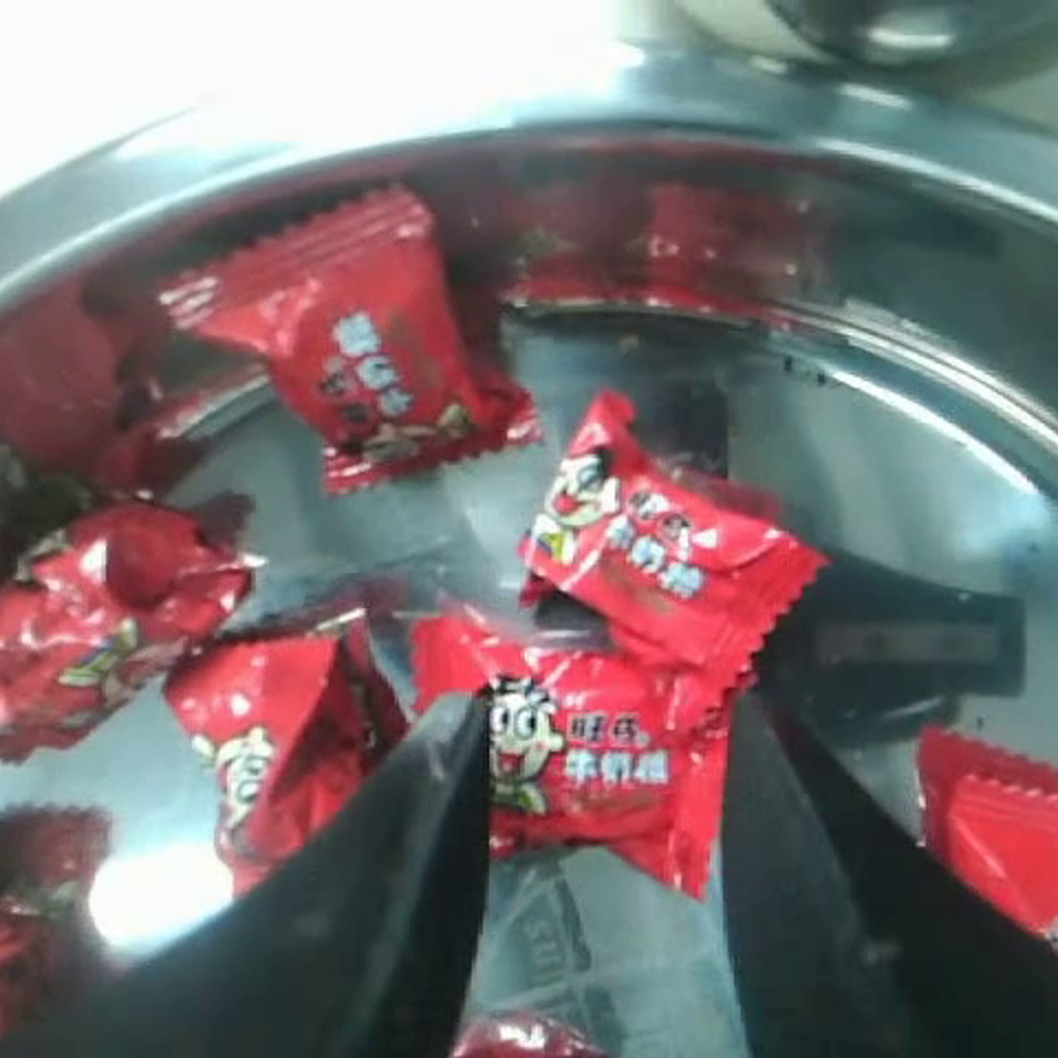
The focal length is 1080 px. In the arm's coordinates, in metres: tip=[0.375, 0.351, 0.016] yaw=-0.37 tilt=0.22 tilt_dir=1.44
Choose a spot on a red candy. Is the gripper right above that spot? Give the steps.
Red candy: pixel (340, 298)
Spot straight below the gripper: (617, 730)
Gap right in the image ≈ -0.029 m
Gap up in the image ≈ 0.051 m
Image right, in the arm's axes = (cos(yaw), sin(yaw)) = (cos(-0.37), sin(-0.37)) = (0.932, -0.362)
Image up, in the arm's axes = (-sin(yaw), cos(yaw)) = (0.362, 0.932)
Move = gap right · image right + gap up · image up = -0.029 · (0.932, -0.362) + 0.051 · (0.362, 0.932) = (-0.009, 0.058) m
New position = tip + move = (0.375, 0.351) + (-0.009, 0.058) = (0.366, 0.409) m
Length of the move = √((-0.009)² + 0.058²) = 0.059 m
Lined up (within 0.02 m)? 0.059 ≥ 0.02, so no
